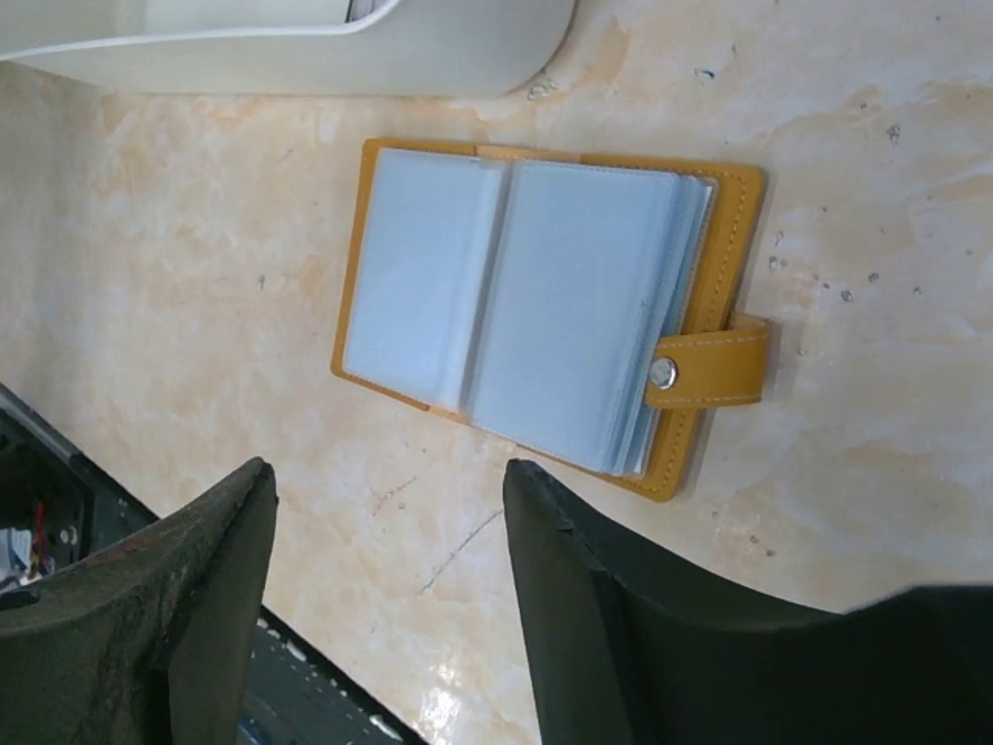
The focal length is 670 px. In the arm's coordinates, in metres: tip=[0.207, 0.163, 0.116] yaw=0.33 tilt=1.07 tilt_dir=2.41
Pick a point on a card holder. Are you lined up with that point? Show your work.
Card holder: at (708, 360)
Going straight down, the gripper lands at: (577, 443)
Gap right in the picture ≈ 0.041 m
Gap up in the picture ≈ 0.026 m
Picture right, in the arm's axes = (cos(yaw), sin(yaw)) = (cos(0.33), sin(0.33)) = (0.946, 0.324)
Picture up, in the arm's axes = (-sin(yaw), cos(yaw)) = (-0.324, 0.946)
Move = gap right * picture right + gap up * picture up = 0.041 * (0.946, 0.324) + 0.026 * (-0.324, 0.946) = (0.030, 0.038) m
New position = tip + move = (0.207, 0.163) + (0.030, 0.038) = (0.237, 0.201) m
Length of the move = sqrt(0.030^2 + 0.038^2) = 0.048 m
Lined up (within 0.02 m)? 0.048 >= 0.02, so no
